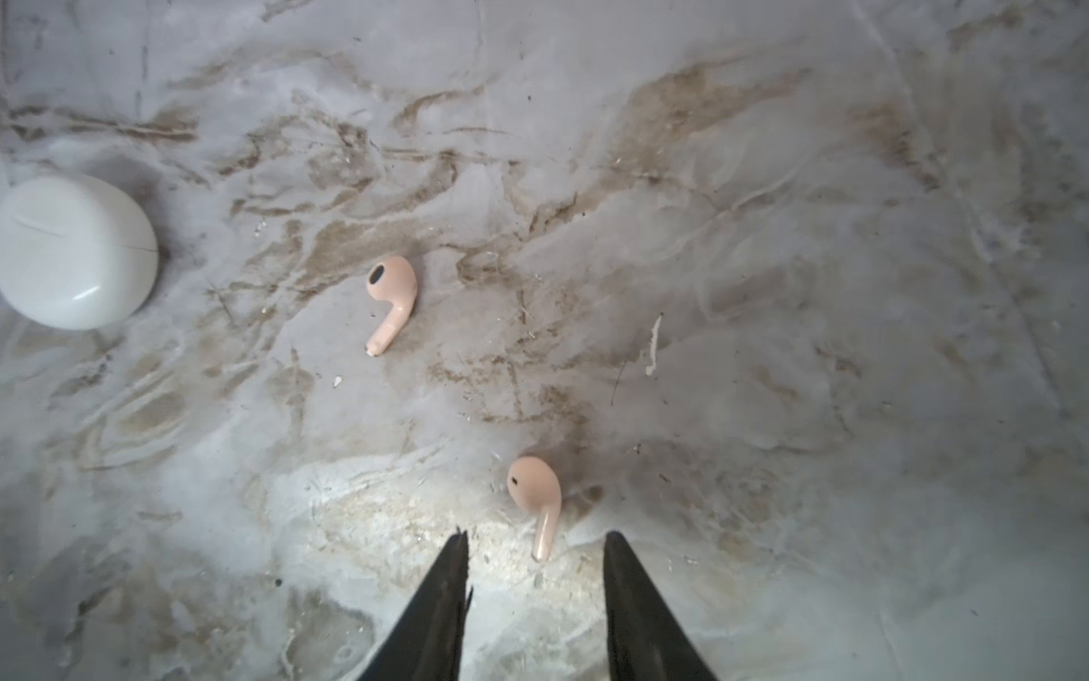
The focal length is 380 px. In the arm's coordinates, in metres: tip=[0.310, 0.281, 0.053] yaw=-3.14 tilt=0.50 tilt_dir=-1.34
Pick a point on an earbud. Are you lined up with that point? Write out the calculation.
Earbud: at (531, 478)
Spot straight below the gripper: (545, 498)
Error right in the picture ≈ -0.005 m
Error up in the picture ≈ 0.006 m
Picture right, in the arm's axes = (cos(yaw), sin(yaw)) = (cos(-3.14), sin(-3.14)) = (-1.000, -0.002)
Picture up, in the arm's axes = (-sin(yaw), cos(yaw)) = (0.002, -1.000)
Move = error right × picture right + error up × picture up = -0.005 × (-1.000, -0.002) + 0.006 × (0.002, -1.000) = (0.005, -0.006) m
Target = tip + move = (0.310, 0.281) + (0.005, -0.006) = (0.315, 0.275) m
Distance to move = √(0.005² + (-0.006)²) = 0.008 m
Lined up (within 0.02 m)? 0.008 < 0.02, so yes
